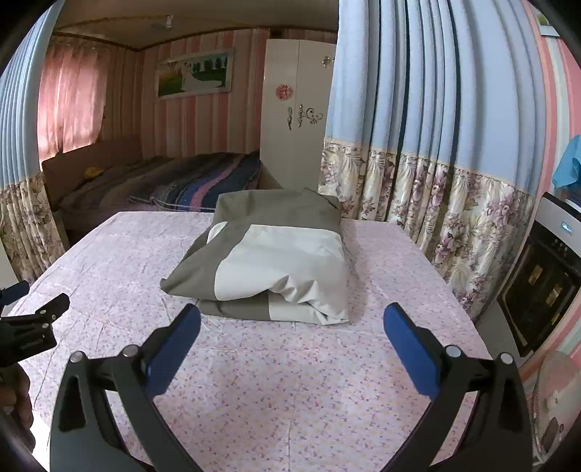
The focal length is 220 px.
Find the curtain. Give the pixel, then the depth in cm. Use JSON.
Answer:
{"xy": [436, 203], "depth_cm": 63.0}

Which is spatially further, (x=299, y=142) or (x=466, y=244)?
(x=299, y=142)

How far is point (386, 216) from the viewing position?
0.726m

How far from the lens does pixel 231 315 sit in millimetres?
318

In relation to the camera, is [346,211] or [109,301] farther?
[346,211]

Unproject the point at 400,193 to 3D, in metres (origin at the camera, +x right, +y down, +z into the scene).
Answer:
(0.355, -0.145, 0.655)

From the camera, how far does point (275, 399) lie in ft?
0.700

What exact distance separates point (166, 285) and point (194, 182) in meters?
1.574

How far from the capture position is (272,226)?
1.421 ft

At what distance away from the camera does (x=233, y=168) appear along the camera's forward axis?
2181 millimetres

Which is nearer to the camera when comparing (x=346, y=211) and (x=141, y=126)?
(x=346, y=211)

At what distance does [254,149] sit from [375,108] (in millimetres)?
2870

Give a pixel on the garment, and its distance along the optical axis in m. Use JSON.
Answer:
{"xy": [276, 264], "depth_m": 0.301}

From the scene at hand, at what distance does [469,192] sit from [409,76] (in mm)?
464

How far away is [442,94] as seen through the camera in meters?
0.476

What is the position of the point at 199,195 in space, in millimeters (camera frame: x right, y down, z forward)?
(-643, -297, 1449)

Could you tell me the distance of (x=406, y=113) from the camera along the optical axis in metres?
0.552

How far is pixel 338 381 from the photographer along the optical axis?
236mm

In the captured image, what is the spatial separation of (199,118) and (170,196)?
2.150 m

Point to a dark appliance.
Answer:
(544, 284)
